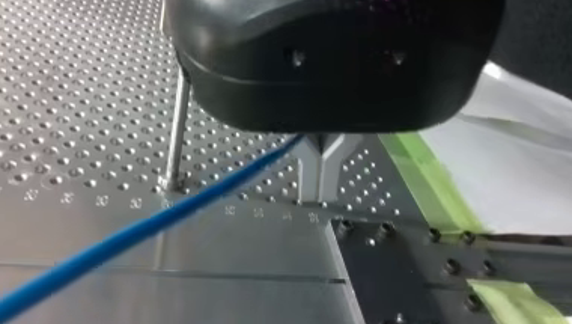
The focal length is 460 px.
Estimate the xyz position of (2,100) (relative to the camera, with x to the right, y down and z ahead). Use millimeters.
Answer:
(-211, -46, 341)

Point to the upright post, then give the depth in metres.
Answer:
[176, 133], 0.290 metres

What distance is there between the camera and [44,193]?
27.5 centimetres

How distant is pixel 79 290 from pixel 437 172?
0.312 m

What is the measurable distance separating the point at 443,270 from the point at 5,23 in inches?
17.66

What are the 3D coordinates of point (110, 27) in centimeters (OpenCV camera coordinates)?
(-18.9, -14.4, 49.7)

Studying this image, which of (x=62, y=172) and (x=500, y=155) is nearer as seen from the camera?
(x=62, y=172)

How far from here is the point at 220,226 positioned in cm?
29.0

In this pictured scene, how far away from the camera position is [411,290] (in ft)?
0.932

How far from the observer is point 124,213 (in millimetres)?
279

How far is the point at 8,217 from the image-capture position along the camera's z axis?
254mm

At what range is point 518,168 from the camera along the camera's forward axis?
47.6 centimetres

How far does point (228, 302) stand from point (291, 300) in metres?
0.036

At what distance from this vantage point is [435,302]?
0.283m

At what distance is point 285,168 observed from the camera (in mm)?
364

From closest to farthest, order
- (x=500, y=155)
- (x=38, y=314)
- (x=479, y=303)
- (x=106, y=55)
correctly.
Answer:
(x=38, y=314)
(x=479, y=303)
(x=106, y=55)
(x=500, y=155)

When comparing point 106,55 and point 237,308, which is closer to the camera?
point 237,308

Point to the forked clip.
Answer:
(322, 162)

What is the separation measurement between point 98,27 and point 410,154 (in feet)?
1.139
